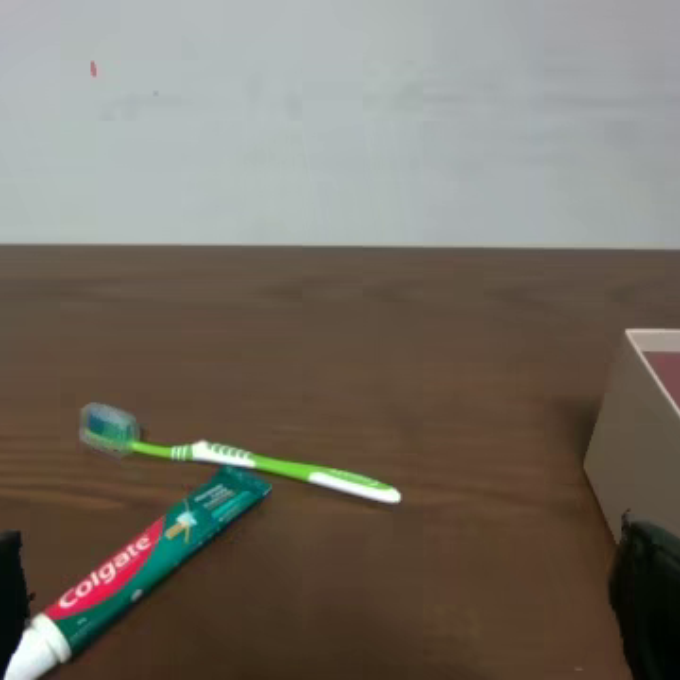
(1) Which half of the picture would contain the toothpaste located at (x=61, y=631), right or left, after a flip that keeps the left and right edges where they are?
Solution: left
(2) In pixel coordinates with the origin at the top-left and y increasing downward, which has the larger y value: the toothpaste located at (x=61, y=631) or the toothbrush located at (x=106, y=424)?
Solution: the toothpaste
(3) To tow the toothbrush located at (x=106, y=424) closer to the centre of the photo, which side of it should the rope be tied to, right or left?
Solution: right
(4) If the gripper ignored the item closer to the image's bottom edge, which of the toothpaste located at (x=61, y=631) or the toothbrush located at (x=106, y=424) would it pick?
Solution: the toothbrush
